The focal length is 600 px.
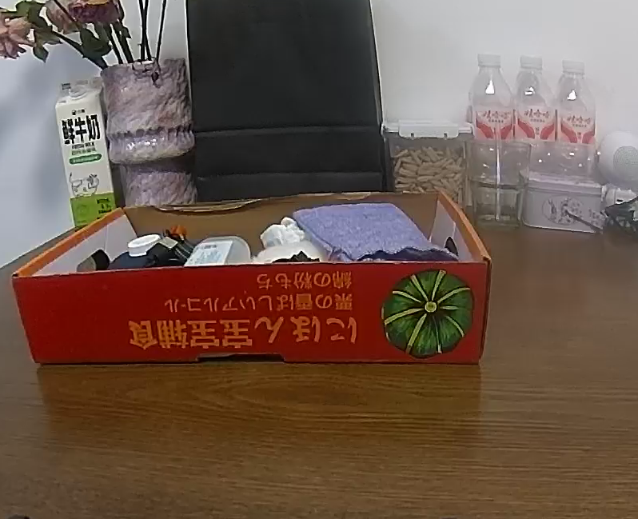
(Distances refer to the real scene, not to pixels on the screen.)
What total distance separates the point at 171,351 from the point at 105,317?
0.052 meters

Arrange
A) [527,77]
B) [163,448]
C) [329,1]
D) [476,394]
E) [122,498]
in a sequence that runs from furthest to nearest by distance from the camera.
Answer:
[527,77]
[329,1]
[476,394]
[163,448]
[122,498]

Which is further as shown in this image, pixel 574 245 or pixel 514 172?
pixel 514 172

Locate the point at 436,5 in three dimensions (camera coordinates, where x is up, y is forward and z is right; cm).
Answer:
(38.1, 81.6, 17.9)

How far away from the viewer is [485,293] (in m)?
0.371

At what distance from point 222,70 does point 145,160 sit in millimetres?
171

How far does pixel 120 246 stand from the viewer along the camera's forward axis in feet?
1.870

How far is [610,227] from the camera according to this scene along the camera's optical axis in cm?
75.0

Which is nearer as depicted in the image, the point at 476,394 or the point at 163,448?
the point at 163,448

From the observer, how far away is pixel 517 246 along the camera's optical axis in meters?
0.658

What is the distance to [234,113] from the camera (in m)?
0.803

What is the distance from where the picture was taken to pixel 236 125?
80.7 centimetres

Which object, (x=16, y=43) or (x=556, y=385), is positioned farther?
(x=16, y=43)

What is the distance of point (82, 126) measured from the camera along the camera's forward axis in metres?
0.850

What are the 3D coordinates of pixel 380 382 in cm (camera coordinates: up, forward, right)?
(-7.6, 36.8, 4.0)

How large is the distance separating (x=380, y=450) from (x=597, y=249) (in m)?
0.480

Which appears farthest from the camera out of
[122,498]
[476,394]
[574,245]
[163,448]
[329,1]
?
[329,1]

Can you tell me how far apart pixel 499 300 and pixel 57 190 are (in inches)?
31.92

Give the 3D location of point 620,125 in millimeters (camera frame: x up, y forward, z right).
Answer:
(222, 814, 461)

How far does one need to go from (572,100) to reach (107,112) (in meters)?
0.682

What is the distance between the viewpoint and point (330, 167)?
0.796m

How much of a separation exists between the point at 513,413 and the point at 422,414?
0.056 m

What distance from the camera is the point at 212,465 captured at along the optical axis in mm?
290
